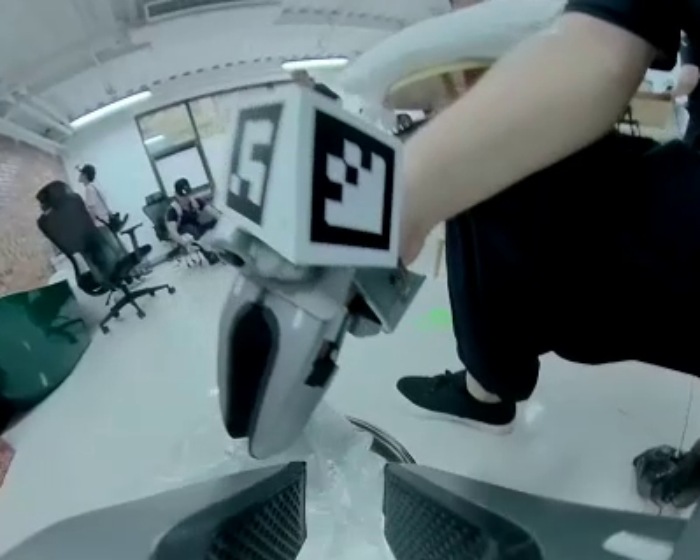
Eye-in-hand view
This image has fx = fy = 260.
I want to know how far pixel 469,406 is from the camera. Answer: about 0.47 meters
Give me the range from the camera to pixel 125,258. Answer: about 1.67 meters
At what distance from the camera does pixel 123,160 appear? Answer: about 3.76 meters
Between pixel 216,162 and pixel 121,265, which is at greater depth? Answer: pixel 216,162
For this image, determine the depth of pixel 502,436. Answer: about 0.46 meters
